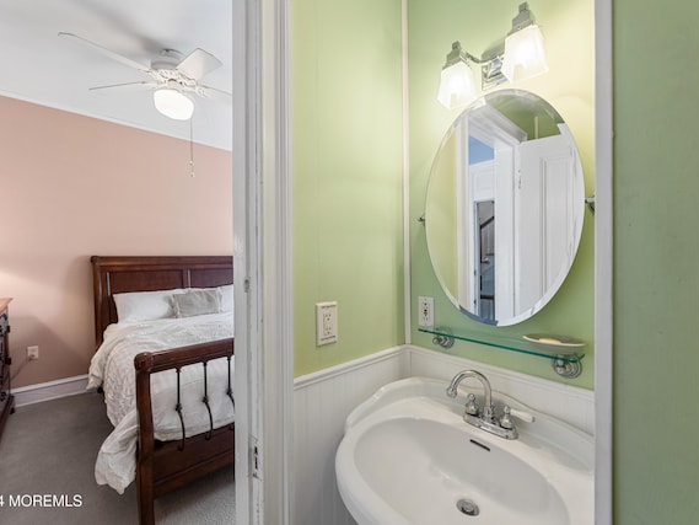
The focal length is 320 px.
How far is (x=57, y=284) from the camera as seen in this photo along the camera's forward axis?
2.99 meters

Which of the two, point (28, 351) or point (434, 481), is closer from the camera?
point (434, 481)

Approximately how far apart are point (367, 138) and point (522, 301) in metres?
0.72

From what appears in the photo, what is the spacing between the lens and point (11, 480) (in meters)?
1.89

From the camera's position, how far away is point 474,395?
1.00m

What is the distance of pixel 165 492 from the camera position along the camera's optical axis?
1.58 m

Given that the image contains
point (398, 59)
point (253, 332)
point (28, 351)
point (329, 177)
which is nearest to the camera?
point (253, 332)

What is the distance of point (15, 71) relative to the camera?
2.38 m

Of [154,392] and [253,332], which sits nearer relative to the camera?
[253,332]

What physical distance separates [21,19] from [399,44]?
2.17 metres

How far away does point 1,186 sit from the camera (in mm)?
2732

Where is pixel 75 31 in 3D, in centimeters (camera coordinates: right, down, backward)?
(-165, -139, -195)

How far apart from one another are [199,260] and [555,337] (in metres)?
3.67

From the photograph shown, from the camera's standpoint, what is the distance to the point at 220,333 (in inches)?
100

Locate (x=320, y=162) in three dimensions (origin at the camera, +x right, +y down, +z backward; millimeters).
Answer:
(-85, -288, -933)

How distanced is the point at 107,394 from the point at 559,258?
269cm

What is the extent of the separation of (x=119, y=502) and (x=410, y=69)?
2552 mm

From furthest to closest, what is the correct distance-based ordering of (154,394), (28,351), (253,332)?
(28,351), (154,394), (253,332)

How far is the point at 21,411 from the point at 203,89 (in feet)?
9.99

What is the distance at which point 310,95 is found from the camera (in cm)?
91

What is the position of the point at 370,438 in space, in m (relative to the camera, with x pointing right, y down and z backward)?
(0.06, 0.51, -0.93)

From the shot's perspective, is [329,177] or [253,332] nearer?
[253,332]

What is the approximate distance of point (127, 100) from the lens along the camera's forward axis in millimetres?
2840
